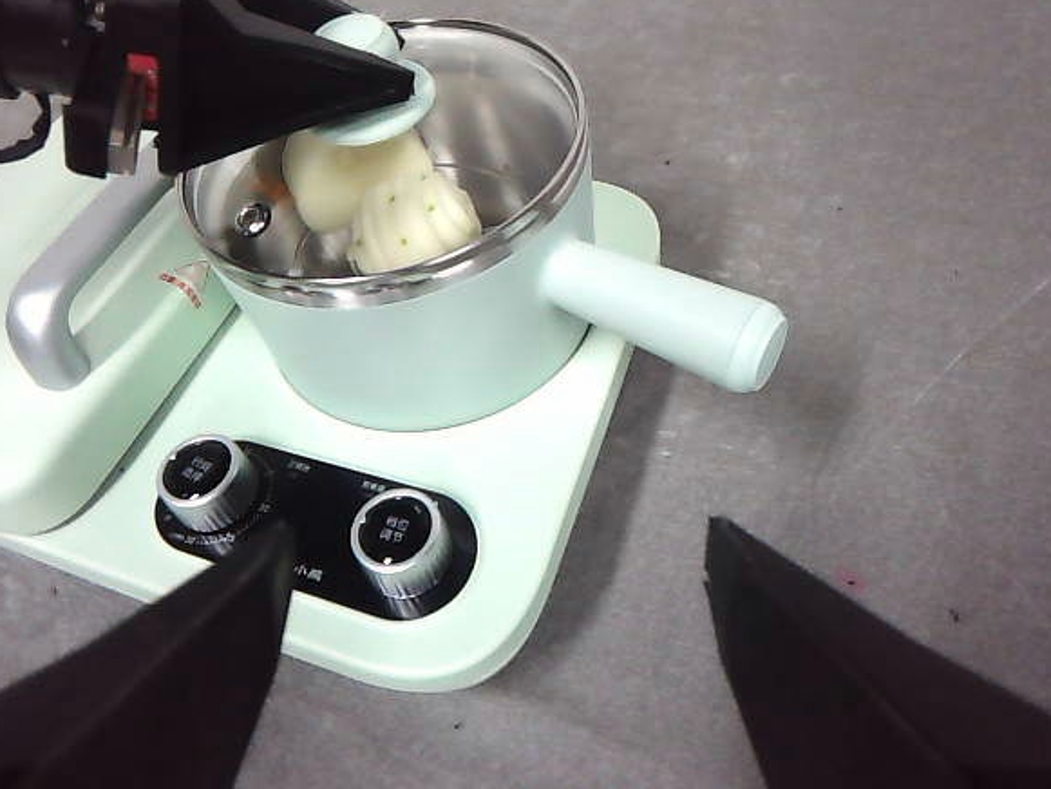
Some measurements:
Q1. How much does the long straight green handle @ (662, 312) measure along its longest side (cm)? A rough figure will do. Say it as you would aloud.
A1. nine centimetres

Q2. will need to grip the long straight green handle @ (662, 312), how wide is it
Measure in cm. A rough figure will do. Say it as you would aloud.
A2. three centimetres

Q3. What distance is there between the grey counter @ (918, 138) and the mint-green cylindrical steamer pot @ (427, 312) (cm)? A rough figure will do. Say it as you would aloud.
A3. thirty-six centimetres

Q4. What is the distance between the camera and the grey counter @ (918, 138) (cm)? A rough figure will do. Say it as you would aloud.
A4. forty-eight centimetres

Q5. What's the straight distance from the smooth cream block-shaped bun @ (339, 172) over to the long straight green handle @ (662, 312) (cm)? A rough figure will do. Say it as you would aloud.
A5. fifteen centimetres

